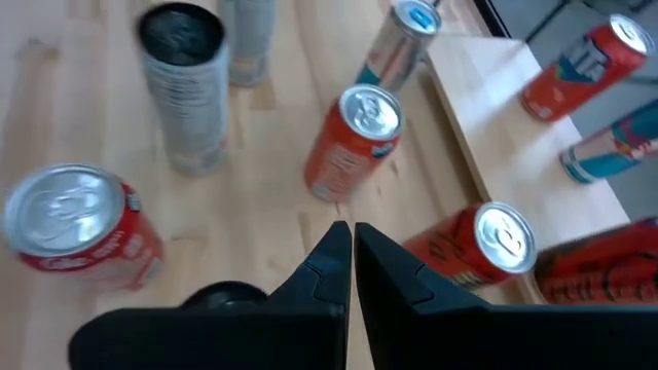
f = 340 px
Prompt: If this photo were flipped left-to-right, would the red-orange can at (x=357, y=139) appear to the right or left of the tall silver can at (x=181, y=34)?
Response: Left

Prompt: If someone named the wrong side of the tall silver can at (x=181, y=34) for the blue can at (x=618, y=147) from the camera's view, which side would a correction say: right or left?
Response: Right

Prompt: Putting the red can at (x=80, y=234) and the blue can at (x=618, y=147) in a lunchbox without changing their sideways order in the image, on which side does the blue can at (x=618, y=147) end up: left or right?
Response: Right

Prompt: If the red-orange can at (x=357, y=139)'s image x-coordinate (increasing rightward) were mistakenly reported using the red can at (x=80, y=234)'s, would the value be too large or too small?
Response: Too small

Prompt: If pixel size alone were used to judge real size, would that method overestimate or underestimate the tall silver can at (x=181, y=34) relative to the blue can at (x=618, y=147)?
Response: Overestimate

